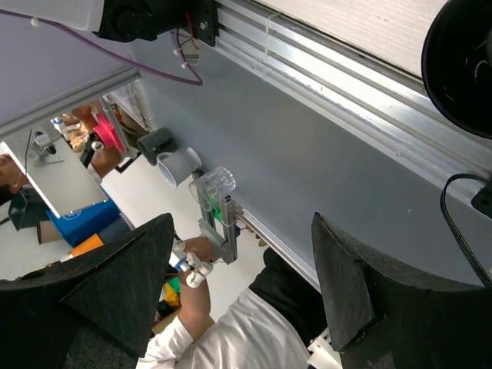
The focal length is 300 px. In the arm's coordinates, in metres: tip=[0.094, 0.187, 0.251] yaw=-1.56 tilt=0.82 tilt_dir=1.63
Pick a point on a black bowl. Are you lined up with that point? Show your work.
Black bowl: pixel (461, 61)
Where the gripper would land if lowered vertically: (425, 75)
Offset right in the picture ≈ 0.013 m
Offset up in the picture ≈ 0.009 m
Picture right, in the arm's axes = (cos(yaw), sin(yaw)) = (cos(-1.56), sin(-1.56)) = (0.011, -1.000)
Picture up, in the arm's axes = (-sin(yaw), cos(yaw)) = (1.000, 0.011)
Move = offset right × picture right + offset up × picture up = 0.013 × (0.011, -1.000) + 0.009 × (1.000, 0.011) = (0.009, -0.013) m
Goal = tip + move = (0.094, 0.187) + (0.009, -0.013) = (0.103, 0.174) m
Length of the move = √(0.009² + (-0.013)²) = 0.016 m
Lined up (within 0.02 m)? 0.016 < 0.02, so yes
